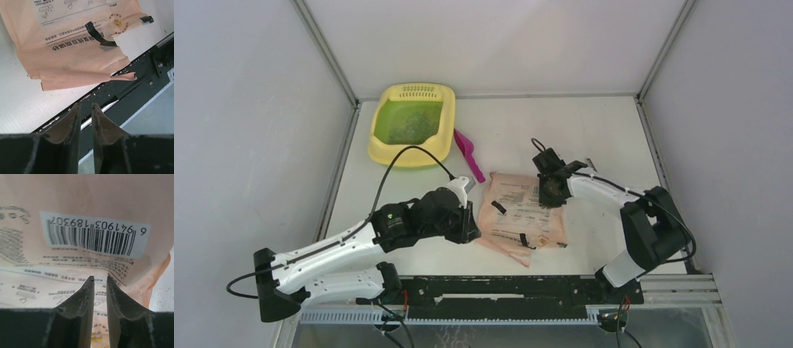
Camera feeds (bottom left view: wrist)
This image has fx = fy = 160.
How much distance separates the camera from the barcode at (96, 235)? Use centimeters. 11.1 cm
What is the direct line distance between the barcode at (96, 235) and the surface at (140, 247)? Use centimeters. 3.4 cm
Compute the norm of the vector from the surface at (61, 283) to the surface at (124, 213). Use centimeters. 11.0 cm
Which is nearer to the camera, would you say: the surface at (82, 192) or the surface at (61, 283)? the surface at (82, 192)
The surface at (140, 247) — depth? Use centimeters. 11.2 cm
Tell me the distance from the camera to the surface at (50, 219). Use centimeters. 11.1 cm
Now determine: the surface at (75, 249) or the surface at (124, 213), which is farther from the camera? the surface at (75, 249)
